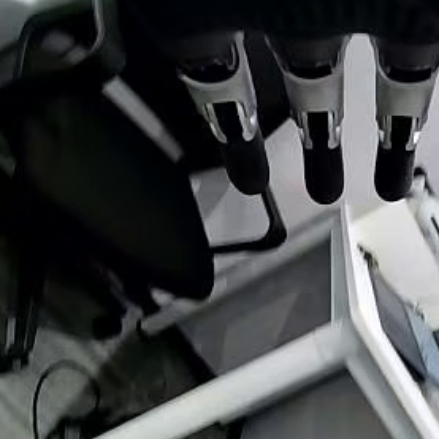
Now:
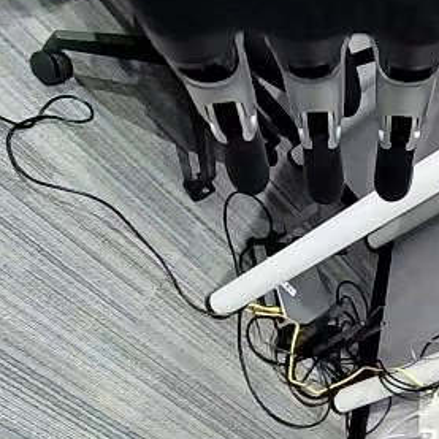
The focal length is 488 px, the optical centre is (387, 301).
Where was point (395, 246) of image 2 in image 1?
[247, 423]
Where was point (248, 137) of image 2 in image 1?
on the gripper
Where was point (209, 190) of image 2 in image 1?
[22, 363]
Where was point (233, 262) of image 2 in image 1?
out of view
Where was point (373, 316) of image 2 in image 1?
out of view
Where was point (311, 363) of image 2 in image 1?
out of view
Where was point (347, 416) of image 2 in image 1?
out of view
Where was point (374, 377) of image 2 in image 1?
out of view
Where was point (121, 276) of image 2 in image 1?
out of view
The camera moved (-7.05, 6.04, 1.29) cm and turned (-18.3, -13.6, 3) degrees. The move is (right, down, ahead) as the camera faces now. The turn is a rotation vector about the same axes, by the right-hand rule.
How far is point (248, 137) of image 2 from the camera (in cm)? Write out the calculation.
Same point in image 1: it moves with the camera, so can't triangulate
Estimated depth ~ 15.0 cm
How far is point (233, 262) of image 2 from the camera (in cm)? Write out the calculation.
Same point in image 1: out of view, so can't triangulate
Estimated depth ~ 101.7 cm
